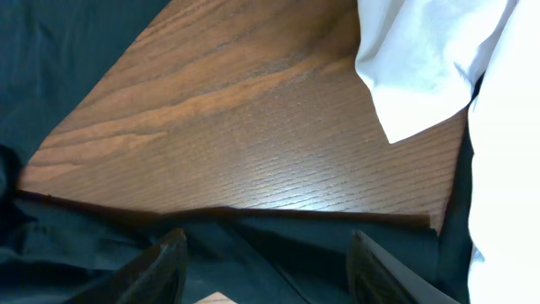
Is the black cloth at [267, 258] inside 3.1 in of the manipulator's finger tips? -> nope
